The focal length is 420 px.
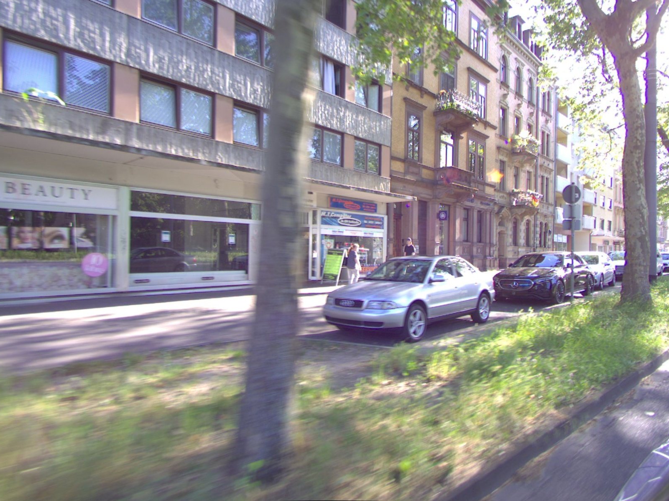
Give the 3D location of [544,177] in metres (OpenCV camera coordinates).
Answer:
(17.62, -5.94, 34.82)

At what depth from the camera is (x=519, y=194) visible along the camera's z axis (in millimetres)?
29608

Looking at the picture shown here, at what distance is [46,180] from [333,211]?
9.82m

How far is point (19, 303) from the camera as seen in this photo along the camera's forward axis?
954 centimetres

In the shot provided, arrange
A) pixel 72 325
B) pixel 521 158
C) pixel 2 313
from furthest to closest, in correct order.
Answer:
1. pixel 521 158
2. pixel 2 313
3. pixel 72 325

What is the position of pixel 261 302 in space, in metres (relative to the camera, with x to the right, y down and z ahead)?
(-1.94, 1.31, 10.99)

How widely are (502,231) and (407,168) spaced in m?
12.7

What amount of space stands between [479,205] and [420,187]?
6481 mm

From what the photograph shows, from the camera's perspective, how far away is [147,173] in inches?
458

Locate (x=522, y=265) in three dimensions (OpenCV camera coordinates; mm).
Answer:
(6018, 451, 13316)

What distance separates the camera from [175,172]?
12.2 meters

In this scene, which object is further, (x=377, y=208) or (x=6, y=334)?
(x=377, y=208)

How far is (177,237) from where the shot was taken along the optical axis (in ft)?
58.5

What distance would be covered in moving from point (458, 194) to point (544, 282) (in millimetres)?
12385

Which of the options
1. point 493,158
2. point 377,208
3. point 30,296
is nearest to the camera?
point 30,296

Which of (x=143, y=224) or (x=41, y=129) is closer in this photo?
(x=41, y=129)

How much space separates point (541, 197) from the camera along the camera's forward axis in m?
33.7

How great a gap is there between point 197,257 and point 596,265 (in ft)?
53.2

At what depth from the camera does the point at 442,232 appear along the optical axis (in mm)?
25003

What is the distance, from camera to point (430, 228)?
22550 millimetres

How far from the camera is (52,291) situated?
10.1 metres

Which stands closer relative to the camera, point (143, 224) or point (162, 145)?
point (162, 145)

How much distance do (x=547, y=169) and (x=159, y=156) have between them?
33.2m
